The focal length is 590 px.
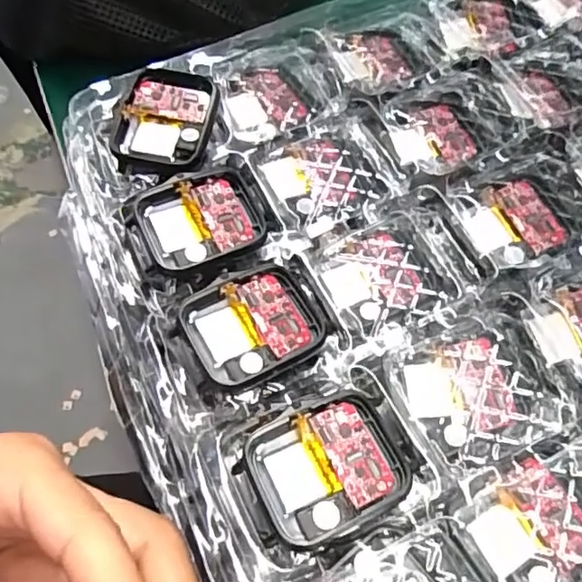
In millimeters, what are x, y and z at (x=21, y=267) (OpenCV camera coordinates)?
(-529, -45, 1160)

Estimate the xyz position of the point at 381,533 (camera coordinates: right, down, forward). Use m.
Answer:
(0.027, 0.071, 0.173)

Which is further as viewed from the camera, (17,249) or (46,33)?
(17,249)

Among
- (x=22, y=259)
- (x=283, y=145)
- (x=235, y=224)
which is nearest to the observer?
(x=235, y=224)

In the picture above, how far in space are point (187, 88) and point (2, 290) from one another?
104.7 cm

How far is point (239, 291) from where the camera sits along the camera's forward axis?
0.20 metres

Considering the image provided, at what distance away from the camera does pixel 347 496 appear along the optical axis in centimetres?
17.1

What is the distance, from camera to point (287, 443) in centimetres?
18.1

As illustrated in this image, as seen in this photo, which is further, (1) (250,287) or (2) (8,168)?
(2) (8,168)

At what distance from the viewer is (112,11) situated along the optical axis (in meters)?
0.35

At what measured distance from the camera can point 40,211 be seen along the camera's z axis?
1201 millimetres

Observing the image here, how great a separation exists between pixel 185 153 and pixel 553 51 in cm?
17.2

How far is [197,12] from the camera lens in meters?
0.35

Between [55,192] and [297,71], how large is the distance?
1.07 metres

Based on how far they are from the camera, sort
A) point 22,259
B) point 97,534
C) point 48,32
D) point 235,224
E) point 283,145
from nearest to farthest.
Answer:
point 97,534 < point 235,224 < point 283,145 < point 48,32 < point 22,259

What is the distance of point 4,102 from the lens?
4.251 ft

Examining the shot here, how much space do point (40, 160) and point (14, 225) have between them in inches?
6.30

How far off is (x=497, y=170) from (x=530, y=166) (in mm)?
14

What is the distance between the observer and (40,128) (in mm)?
1256

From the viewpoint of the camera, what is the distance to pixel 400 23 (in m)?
0.27

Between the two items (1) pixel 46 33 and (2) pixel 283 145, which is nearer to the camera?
(2) pixel 283 145

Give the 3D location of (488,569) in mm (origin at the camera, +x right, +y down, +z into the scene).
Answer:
(56, 79, 167)

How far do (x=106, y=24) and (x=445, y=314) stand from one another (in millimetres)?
278
